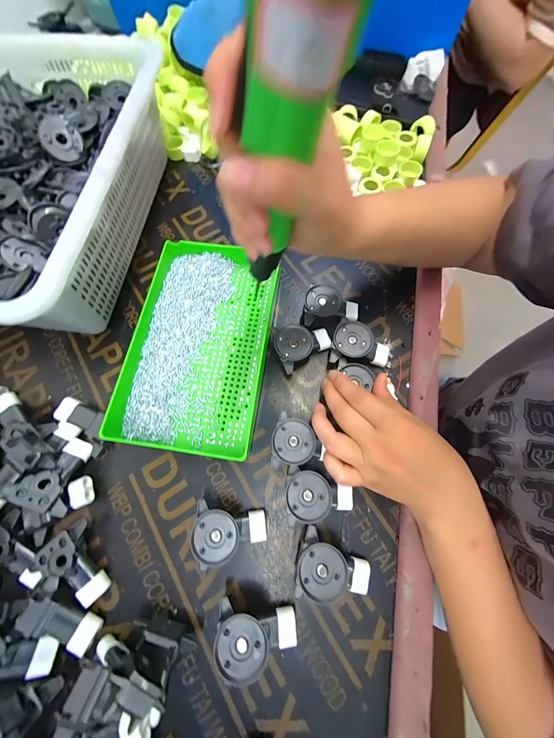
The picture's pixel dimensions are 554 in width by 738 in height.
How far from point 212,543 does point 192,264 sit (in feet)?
1.005

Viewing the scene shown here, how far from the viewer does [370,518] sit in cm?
24.9

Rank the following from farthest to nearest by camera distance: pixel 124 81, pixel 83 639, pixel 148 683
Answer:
1. pixel 124 81
2. pixel 83 639
3. pixel 148 683

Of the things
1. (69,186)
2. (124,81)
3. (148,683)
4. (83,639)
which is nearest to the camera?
(148,683)

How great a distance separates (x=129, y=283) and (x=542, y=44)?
958mm

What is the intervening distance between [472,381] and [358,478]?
177 millimetres

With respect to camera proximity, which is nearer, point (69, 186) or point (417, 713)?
point (417, 713)

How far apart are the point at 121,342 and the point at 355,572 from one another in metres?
0.357

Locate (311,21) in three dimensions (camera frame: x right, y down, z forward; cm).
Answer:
(1.2, -11.6, 8.4)

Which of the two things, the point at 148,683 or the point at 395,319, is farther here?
the point at 395,319

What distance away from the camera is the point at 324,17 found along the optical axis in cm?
8.3

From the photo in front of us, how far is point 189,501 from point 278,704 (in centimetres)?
17.6

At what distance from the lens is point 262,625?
20.9cm

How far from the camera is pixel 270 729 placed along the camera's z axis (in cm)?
20.3

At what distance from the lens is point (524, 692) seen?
18.7 cm

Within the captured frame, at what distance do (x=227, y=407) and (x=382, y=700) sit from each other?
11.01 inches

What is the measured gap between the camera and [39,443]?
25.8cm

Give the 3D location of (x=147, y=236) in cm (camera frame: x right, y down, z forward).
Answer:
(-19.0, -19.4, 36.7)

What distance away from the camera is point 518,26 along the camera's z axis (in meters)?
0.534

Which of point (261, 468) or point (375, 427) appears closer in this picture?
point (375, 427)

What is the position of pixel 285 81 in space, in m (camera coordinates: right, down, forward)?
(0.004, -0.113, 0.099)

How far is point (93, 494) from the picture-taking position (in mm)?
254

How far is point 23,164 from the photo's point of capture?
0.924 feet
